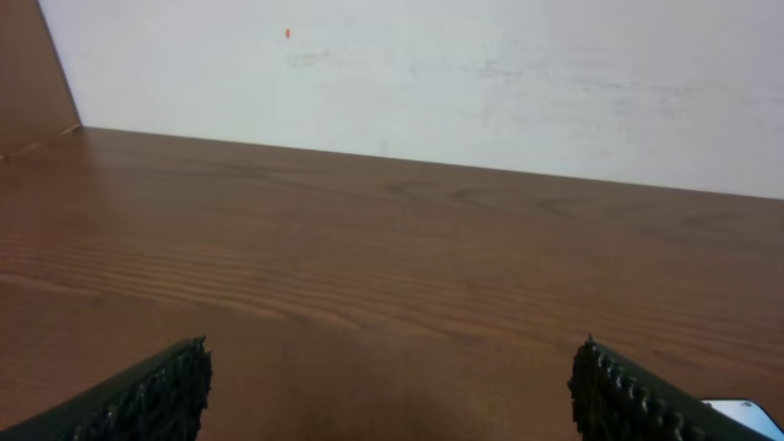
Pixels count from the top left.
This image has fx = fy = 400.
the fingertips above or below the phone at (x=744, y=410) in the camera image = Above.
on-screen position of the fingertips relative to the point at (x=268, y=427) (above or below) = Above.
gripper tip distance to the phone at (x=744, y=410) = 12.1 inches.
